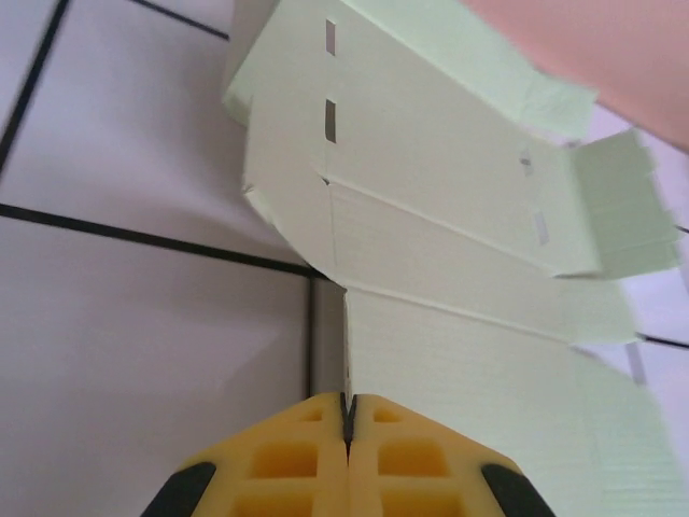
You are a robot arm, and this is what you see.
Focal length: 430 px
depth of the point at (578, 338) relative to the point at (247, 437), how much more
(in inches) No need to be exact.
6in.
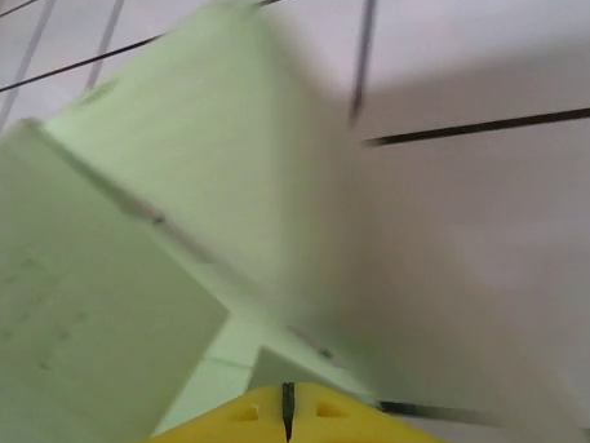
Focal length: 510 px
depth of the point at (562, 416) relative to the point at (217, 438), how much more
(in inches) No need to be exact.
3in.
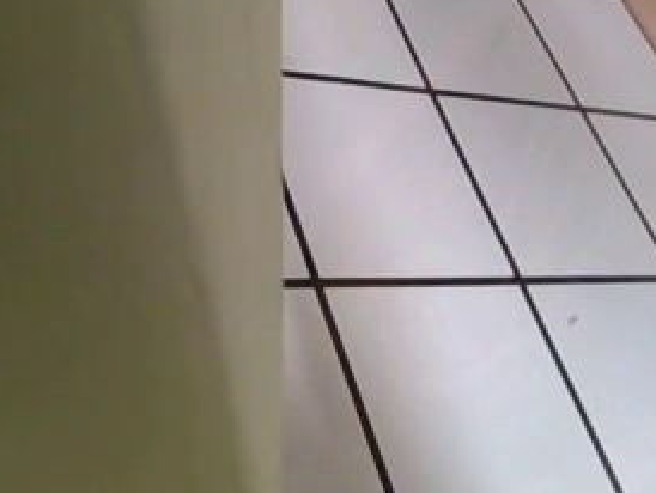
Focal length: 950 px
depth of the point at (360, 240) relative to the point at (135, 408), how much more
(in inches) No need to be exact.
12in.
